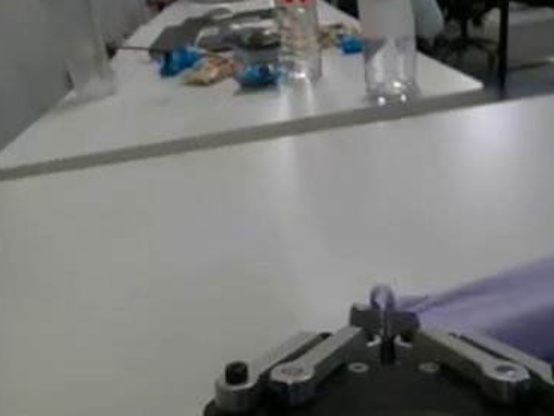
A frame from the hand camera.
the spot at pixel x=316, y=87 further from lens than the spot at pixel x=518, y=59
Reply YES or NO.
NO
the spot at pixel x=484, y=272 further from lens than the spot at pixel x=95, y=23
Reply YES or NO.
NO
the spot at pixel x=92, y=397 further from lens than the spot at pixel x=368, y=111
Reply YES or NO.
NO
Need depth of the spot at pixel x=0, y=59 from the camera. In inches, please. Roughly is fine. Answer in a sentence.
Looking through the camera, the spot at pixel x=0, y=59 is about 86 inches away.
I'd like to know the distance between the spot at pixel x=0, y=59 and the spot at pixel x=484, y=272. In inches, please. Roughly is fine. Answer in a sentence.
A string stretched from the spot at pixel x=0, y=59 to the spot at pixel x=484, y=272 would measure 92 inches.
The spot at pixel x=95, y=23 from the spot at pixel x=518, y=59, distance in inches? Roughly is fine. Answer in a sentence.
Measured in 3D, the distance from the spot at pixel x=95, y=23 to the spot at pixel x=518, y=59 is 134 inches.
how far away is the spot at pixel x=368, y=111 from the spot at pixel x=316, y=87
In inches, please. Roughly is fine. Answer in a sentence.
The spot at pixel x=368, y=111 lies at a distance from the spot at pixel x=316, y=87 of about 5 inches.
